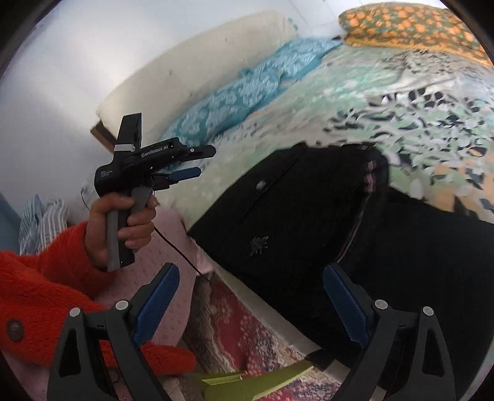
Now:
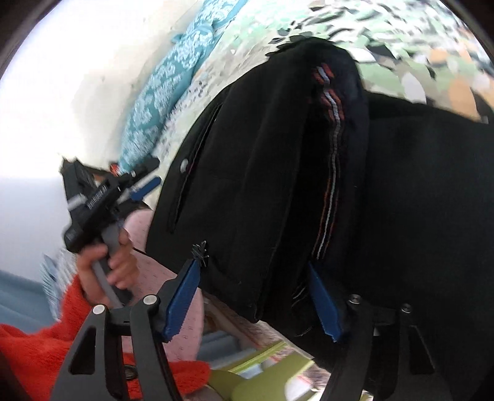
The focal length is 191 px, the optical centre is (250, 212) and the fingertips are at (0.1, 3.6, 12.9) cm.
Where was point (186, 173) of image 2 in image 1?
[262, 190]
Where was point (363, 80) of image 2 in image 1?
[389, 177]
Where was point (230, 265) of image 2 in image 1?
[276, 259]
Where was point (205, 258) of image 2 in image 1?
[263, 248]
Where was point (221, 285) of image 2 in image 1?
[261, 272]
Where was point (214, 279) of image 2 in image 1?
[256, 268]
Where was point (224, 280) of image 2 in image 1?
[267, 269]
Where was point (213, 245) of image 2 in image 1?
[270, 242]
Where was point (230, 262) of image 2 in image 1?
[277, 257]
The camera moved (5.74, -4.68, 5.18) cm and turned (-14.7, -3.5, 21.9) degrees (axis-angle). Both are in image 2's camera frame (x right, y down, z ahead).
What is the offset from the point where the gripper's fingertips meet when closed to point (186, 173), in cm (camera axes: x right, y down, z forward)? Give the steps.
Same point in image 1: (262, 190)
Lens distortion: small
Corrected for the turn = (262, 190) rotated by (14.7, 3.5, -21.9) degrees = (255, 133)
Shift in x = 255 - 186 = 69 px
Pixels from centre = 255 - 250 = 5 px
Depth = (focal length * move right - pixels from centre * move ahead) / shift = (191 * 5.74 - 5 * 5.18) / 69 = (1096.34 - 25.9) / 69 = 1070.44 / 69 = 15.5 cm
Right of the camera ~ -5.5 cm
Down from the camera ~ -3.3 cm
Offset = (right, down, depth) - fingertips = (-5.5, -3.3, 15.5) - (0.1, 3.6, 12.9) = (-5.6, -6.9, 2.6) cm
Between the fingers? no
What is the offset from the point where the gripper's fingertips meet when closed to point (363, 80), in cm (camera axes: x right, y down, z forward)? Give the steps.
Same point in image 1: (389, 177)
Lens distortion: too large to triangulate
Estimated depth ~ 11.7 cm
Right of the camera ~ 10.2 cm
Down from the camera ~ -11.8 cm
Offset = (right, down, depth) - fingertips = (10.2, -11.8, 11.7) - (0.1, 3.6, 12.9) = (10.1, -15.4, -1.2) cm
Between the fingers? no
